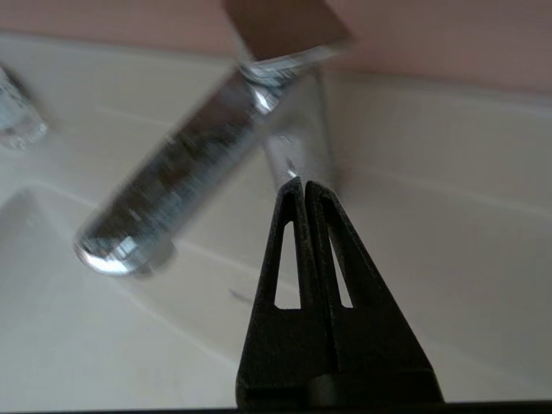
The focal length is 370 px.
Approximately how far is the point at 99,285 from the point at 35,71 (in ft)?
0.877

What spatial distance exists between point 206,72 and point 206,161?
155 mm

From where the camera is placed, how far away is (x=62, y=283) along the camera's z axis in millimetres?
409

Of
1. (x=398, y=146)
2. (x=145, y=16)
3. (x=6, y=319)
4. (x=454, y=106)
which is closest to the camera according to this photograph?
(x=454, y=106)

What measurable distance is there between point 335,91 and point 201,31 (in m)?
0.115

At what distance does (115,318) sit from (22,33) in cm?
32.9

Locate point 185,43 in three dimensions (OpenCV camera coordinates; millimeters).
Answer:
(-72, -129, 294)

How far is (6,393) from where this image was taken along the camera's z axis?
0.353 metres

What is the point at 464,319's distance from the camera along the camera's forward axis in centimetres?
20.9

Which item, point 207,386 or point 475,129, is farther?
point 207,386

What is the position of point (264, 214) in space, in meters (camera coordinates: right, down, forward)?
(-0.009, 0.006, 0.281)

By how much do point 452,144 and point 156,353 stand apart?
1.033 feet

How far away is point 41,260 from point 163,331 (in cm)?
16.6

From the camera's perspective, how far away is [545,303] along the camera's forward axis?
19.8cm

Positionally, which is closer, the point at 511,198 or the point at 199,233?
the point at 511,198

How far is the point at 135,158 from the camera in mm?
366

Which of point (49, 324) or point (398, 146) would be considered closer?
point (398, 146)

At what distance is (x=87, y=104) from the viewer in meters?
0.432

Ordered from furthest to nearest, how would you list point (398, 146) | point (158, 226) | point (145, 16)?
point (145, 16), point (398, 146), point (158, 226)

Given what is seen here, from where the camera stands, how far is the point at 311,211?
10.9 cm

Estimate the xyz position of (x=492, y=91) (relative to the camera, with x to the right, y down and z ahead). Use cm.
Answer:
(11.8, -6.3, 19.9)

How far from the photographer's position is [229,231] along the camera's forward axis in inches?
11.02

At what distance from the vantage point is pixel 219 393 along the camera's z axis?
0.322 m
